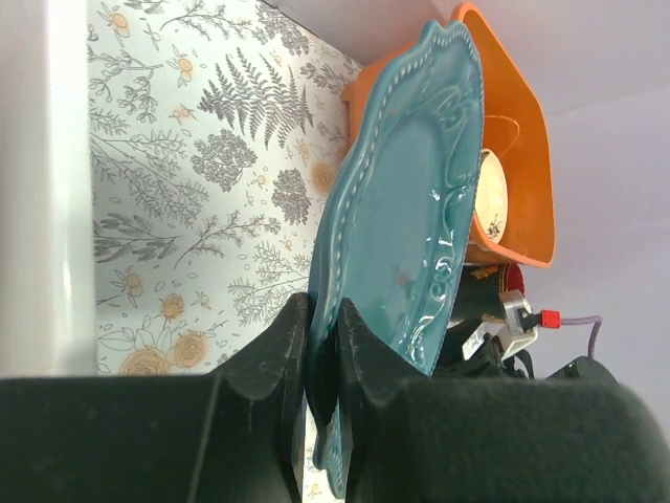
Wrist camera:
What is the distance between the camera and the spot at pixel (491, 269) (millimetres)? 659mm
what is distance between the spot at pixel (21, 212) and the spot at pixel (370, 274)
(in millimetres) 130mm
closer to camera: the spot at pixel (21, 212) or the spot at pixel (351, 100)? the spot at pixel (21, 212)
depth from camera for the spot at pixel (549, 22)
(in millimetres) 521mm
